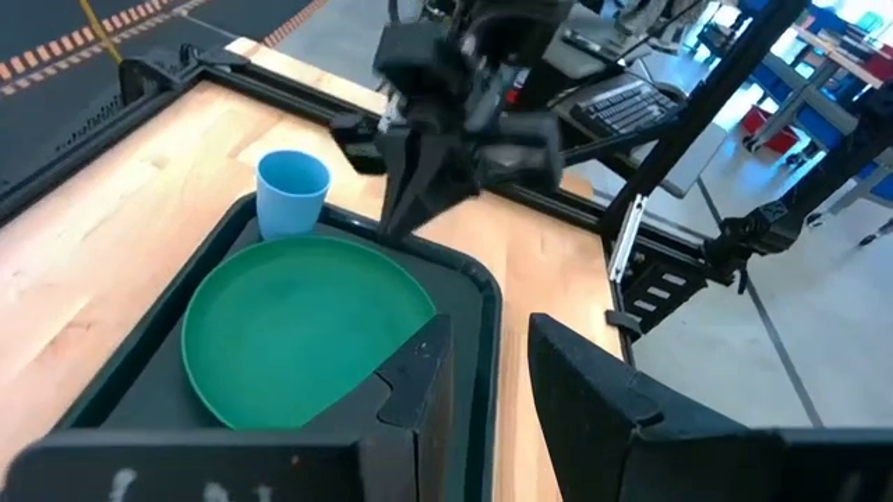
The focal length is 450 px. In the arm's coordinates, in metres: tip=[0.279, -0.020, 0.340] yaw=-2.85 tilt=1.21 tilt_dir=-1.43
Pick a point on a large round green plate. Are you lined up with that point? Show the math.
Large round green plate: at (309, 307)
Spot straight below the gripper: below the picture
Error right in the picture ≈ -0.050 m
Error up in the picture ≈ 0.261 m
Picture right, in the arm's axes = (cos(yaw), sin(yaw)) = (cos(-2.85), sin(-2.85)) = (-0.958, -0.287)
Picture up, in the arm's axes = (-sin(yaw), cos(yaw)) = (0.287, -0.958)
Move = error right × picture right + error up × picture up = -0.050 × (-0.958, -0.287) + 0.261 × (0.287, -0.958) = (0.123, -0.236) m
New position = tip + move = (0.279, -0.020) + (0.123, -0.236) = (0.402, -0.256) m
Length of the move = √(0.123² + (-0.236)²) = 0.266 m
Lined up (within 0.02 m)? 0.266 ≥ 0.02, so no
